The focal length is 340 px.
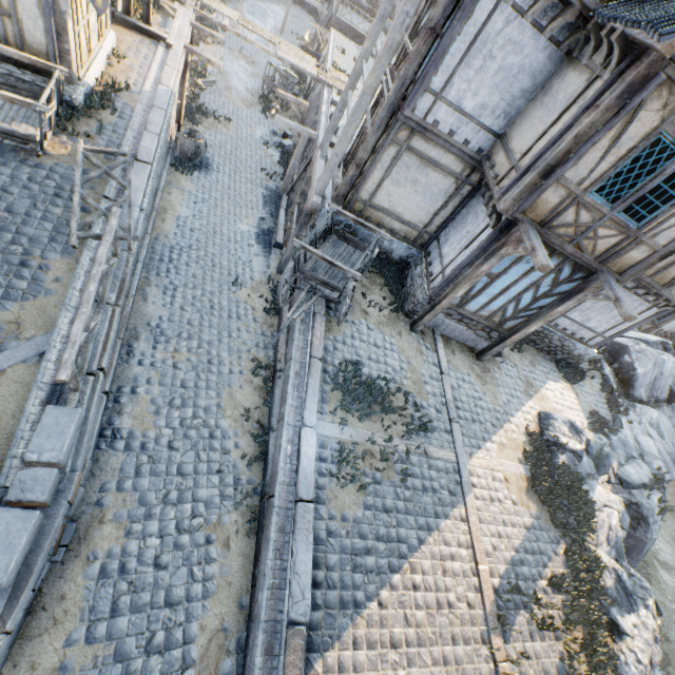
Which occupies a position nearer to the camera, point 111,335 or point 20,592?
point 20,592

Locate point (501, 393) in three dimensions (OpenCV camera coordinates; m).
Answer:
(5.11, 1.76, 10.52)

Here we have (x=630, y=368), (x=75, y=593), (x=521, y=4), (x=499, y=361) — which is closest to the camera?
(x=75, y=593)

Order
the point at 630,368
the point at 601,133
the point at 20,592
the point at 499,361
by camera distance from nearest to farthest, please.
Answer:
the point at 20,592 → the point at 601,133 → the point at 499,361 → the point at 630,368

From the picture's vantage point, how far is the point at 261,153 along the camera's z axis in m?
17.6

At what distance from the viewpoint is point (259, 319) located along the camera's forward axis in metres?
10.3

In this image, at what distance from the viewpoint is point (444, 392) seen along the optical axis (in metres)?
9.30

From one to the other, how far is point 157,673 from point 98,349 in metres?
4.83

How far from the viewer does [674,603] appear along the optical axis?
73.8ft

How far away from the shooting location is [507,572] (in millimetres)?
7242

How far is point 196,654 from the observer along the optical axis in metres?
4.94

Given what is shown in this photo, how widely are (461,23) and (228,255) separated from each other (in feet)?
28.6

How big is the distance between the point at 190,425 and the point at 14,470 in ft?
9.48

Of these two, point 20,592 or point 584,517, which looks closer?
point 20,592

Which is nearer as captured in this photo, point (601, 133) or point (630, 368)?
point (601, 133)

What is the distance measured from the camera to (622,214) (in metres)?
7.07

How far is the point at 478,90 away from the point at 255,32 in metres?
15.0

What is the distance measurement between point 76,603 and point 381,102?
492 inches

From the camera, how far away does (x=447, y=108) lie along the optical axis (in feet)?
25.5

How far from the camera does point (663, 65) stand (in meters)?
5.21

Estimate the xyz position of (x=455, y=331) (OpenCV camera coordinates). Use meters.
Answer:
(3.71, -0.18, 10.64)

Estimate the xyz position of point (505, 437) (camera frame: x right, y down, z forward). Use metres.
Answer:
(4.75, 2.81, 9.52)

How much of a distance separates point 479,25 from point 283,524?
10057 millimetres
